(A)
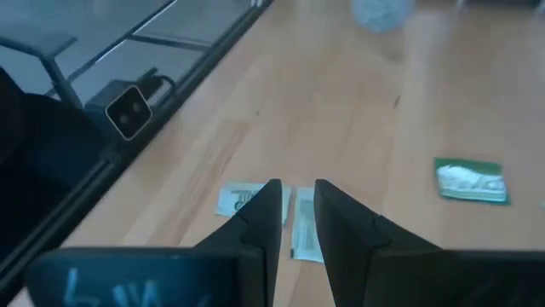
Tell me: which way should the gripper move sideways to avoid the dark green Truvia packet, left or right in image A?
left
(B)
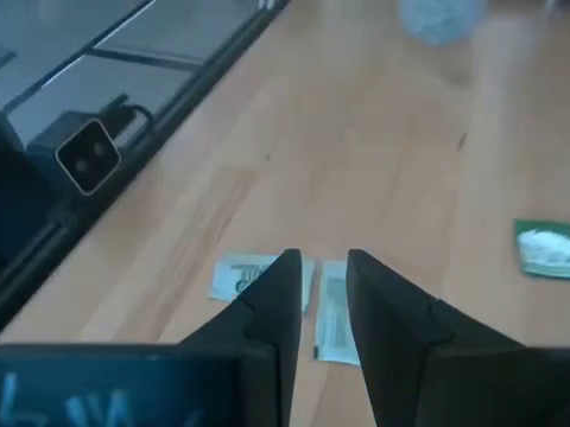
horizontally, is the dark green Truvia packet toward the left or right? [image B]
right
